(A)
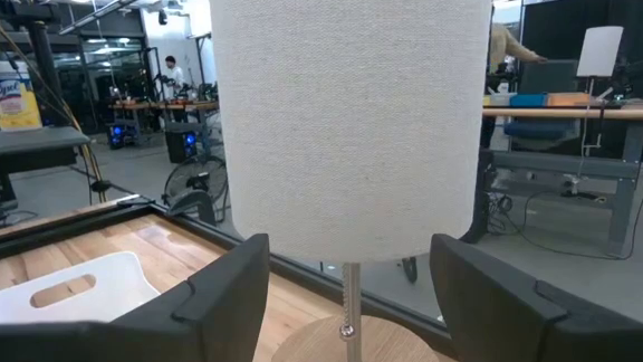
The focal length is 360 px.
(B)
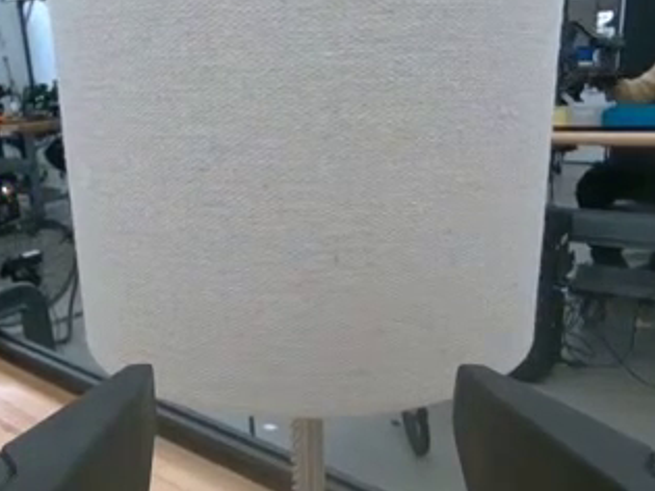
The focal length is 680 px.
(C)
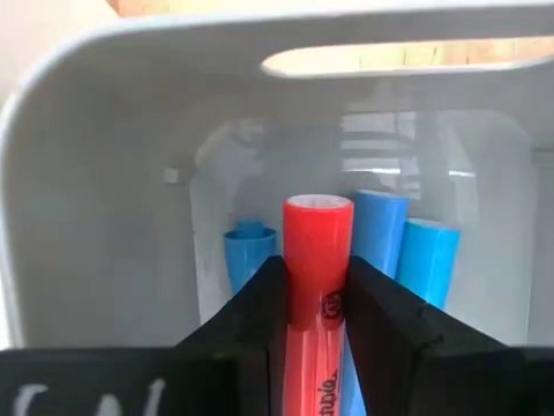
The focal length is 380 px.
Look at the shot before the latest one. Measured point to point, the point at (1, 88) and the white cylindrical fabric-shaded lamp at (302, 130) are 483.4 centimetres apart.
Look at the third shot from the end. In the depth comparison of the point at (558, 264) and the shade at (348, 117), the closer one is the shade at (348, 117).
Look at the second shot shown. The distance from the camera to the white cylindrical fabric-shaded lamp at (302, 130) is 17.9 centimetres.
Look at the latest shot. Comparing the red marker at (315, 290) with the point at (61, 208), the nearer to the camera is the point at (61, 208).
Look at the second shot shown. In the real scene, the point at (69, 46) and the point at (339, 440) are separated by 184.1 centimetres, point to point.
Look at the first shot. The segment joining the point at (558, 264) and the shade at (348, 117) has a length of 209.4 centimetres.
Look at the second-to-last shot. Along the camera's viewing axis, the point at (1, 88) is 435.9 centimetres out.
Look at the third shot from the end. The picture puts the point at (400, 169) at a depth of 18.4 centimetres.
